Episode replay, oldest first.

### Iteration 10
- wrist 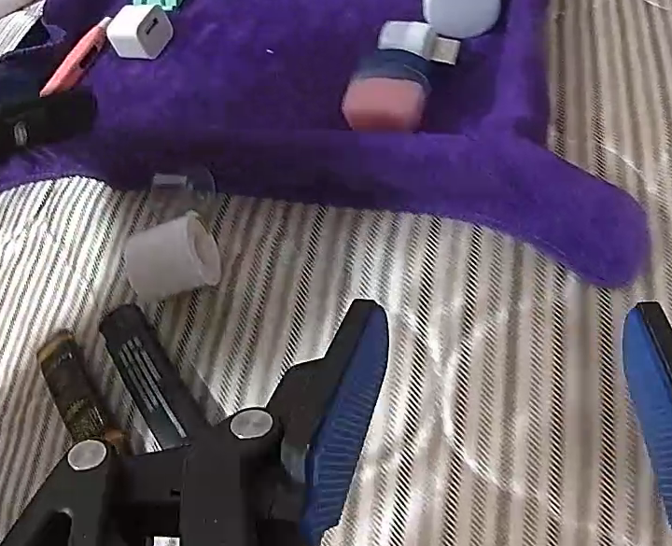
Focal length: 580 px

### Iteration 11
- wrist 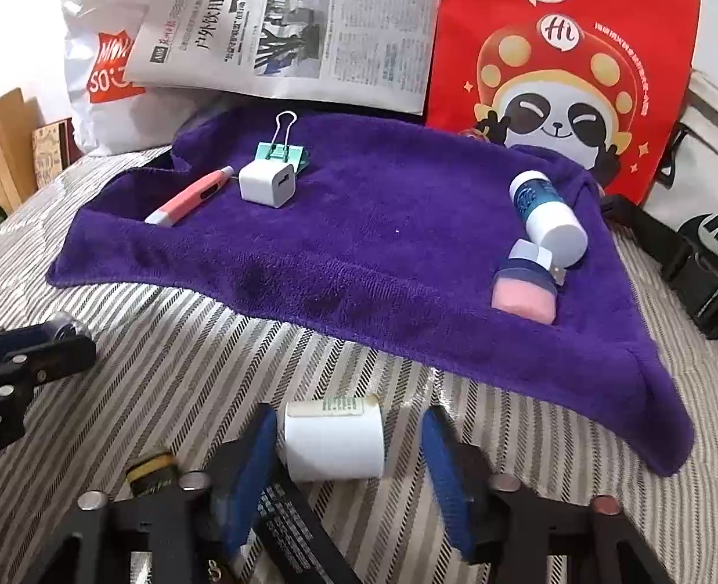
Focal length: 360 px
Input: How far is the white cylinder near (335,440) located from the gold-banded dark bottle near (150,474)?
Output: It's about 7.1cm.
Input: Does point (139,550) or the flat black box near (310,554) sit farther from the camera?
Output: The flat black box near (310,554), by depth.
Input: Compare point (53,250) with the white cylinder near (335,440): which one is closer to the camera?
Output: I'd say the white cylinder near (335,440).
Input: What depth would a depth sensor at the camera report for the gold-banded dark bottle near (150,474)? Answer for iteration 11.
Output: It's about 10.1cm away.
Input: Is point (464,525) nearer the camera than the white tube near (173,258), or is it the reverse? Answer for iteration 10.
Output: It's point (464,525).
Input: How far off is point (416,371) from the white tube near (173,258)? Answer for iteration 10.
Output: Straight line: 10.2cm.
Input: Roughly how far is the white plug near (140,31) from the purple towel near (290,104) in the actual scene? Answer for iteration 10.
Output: Best guess: 11.8cm.
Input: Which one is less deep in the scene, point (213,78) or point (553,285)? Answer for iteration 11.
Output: Point (553,285), I think.
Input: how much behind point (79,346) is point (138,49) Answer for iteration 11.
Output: I'd say 7.6cm.
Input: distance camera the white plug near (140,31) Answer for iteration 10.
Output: Around 30.3cm.
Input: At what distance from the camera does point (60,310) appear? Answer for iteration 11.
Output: Approximately 16.7cm.
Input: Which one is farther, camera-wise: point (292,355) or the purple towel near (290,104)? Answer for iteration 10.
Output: The purple towel near (290,104) is further away.
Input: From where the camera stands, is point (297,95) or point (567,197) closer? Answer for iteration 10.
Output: Point (567,197) is closest.
